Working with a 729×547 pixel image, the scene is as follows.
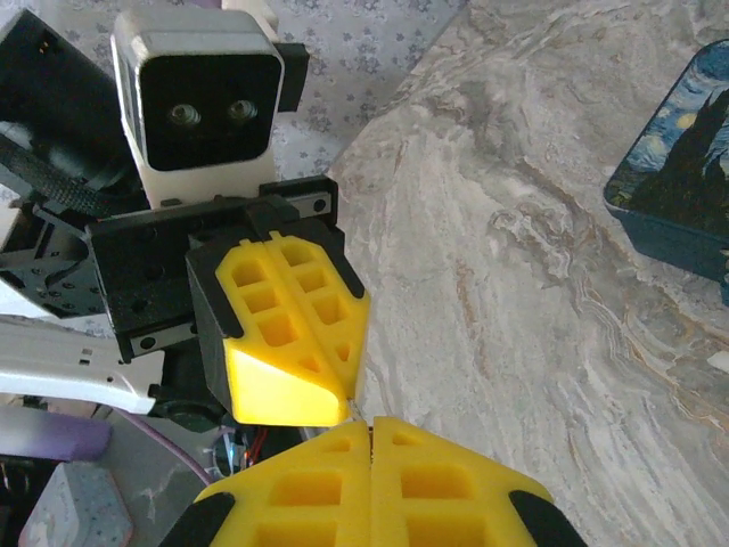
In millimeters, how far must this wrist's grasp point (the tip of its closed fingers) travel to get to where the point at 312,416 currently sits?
27

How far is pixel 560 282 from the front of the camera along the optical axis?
1.204 ft

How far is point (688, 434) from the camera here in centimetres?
27.4

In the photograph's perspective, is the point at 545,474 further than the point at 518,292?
No

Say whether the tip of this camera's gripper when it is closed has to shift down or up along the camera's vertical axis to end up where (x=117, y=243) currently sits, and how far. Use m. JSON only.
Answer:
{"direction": "up", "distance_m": 0.045}

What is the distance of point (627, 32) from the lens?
422mm

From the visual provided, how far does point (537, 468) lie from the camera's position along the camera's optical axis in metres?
0.322

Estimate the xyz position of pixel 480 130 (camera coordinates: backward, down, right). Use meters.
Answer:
(-0.499, -0.160, 0.127)

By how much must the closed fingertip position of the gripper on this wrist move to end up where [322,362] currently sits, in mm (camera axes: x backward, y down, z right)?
(-22, -12, -12)

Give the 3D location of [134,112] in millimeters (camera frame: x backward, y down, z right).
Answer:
(-125, -46, -66)

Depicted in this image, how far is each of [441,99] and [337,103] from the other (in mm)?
188

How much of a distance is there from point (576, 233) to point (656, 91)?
0.463ft

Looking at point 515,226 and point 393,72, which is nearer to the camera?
point 515,226

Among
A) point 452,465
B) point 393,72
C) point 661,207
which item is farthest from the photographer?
point 393,72

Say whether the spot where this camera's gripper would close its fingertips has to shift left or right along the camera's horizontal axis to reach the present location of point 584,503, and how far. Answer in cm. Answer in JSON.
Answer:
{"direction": "right", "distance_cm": 14.5}

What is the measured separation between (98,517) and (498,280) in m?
0.585

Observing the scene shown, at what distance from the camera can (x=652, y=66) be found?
390mm

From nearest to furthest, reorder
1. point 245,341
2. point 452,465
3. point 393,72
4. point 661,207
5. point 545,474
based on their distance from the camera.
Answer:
point 452,465 < point 245,341 < point 661,207 < point 545,474 < point 393,72

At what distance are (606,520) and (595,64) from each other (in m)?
0.398

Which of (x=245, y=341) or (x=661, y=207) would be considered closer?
(x=245, y=341)

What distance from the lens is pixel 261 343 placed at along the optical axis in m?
0.118

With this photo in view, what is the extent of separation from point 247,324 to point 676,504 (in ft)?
0.951

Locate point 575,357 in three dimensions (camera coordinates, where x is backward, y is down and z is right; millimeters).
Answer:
(-336, 64, 159)

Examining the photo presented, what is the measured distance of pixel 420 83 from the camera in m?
0.608

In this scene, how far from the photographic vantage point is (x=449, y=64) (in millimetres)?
583

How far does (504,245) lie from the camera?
417 mm
